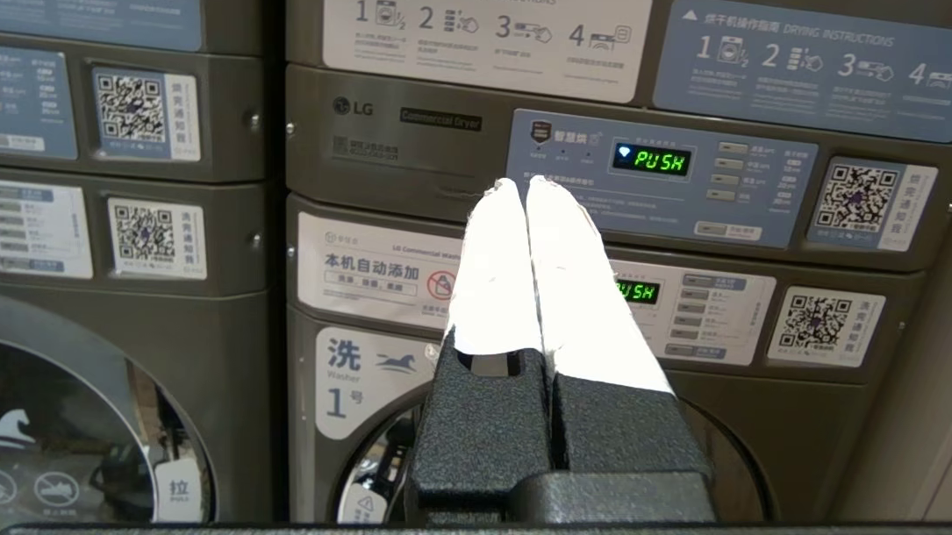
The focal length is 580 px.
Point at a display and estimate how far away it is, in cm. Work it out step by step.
Location: (668, 160)
Edge pixels: (614, 155), (690, 164)
Span in pixels = sqrt((690 - 614)^2 + (164 - 155)^2) = 77 px
Real span ≈ 7.0 cm
Depth = focal length * real span / span in pixels = 580 * 7.0 / 77 = 52.7 cm
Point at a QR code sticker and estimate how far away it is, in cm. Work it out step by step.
Location: (858, 191)
Edge pixels: (853, 230), (861, 166)
Span in pixels = sqrt((861 - 853)^2 + (230 - 166)^2) = 64 px
Real span ≈ 6.3 cm
Depth = focal length * real span / span in pixels = 580 * 6.3 / 64 = 57.1 cm
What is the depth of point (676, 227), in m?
0.549
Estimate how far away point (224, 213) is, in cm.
61.1
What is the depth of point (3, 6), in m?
0.525
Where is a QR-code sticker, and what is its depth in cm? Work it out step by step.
Location: (156, 229)
Edge pixels: (111, 234), (204, 242)
Span in pixels = sqrt((204 - 111)^2 + (242 - 234)^2) = 93 px
Real span ≈ 9.7 cm
Depth = focal length * real span / span in pixels = 580 * 9.7 / 93 = 60.5 cm
